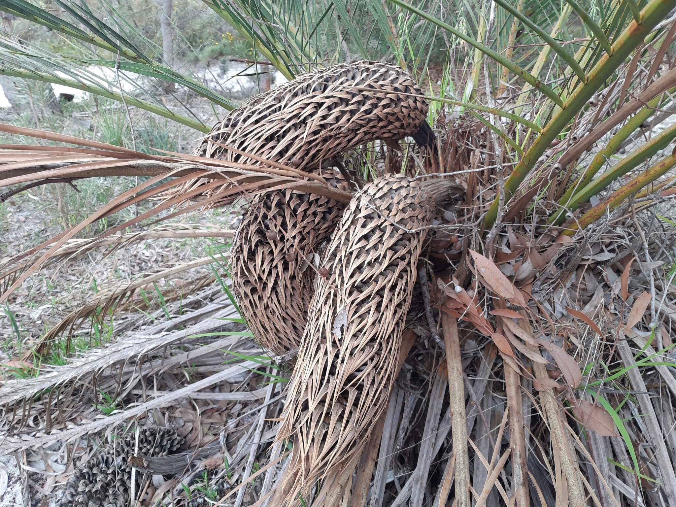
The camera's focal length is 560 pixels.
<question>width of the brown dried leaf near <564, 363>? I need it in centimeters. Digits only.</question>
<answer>2.1</answer>
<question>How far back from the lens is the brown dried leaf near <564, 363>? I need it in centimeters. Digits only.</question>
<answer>75.6</answer>
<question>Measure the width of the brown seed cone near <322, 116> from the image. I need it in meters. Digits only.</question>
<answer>0.124</answer>
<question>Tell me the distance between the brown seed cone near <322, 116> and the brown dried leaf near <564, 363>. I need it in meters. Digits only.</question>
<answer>0.472</answer>
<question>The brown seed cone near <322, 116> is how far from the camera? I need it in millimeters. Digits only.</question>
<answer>772</answer>
